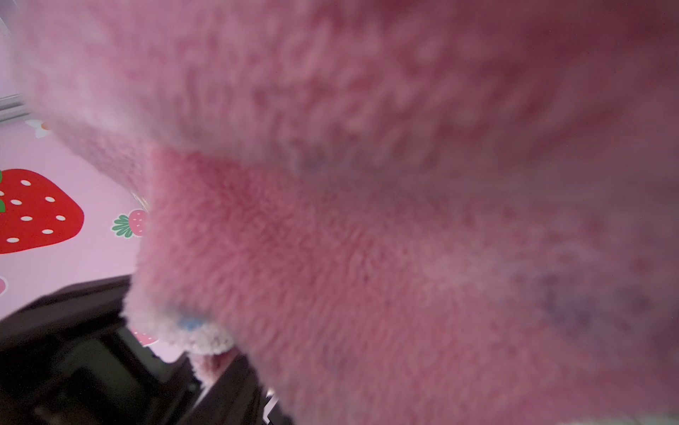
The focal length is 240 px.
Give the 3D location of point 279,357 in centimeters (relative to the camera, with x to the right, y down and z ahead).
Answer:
(-1.3, 3.1, 5.4)

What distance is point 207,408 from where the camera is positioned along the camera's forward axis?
5.6cm

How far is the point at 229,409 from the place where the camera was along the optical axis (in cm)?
5.9

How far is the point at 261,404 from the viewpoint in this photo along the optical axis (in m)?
0.077

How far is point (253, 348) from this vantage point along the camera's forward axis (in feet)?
0.176

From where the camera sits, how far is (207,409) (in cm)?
5.6

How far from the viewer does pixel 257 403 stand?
2.87 inches

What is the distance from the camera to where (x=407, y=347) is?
5.6cm

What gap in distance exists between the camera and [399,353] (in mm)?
56

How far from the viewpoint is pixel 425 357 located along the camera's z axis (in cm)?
5.6
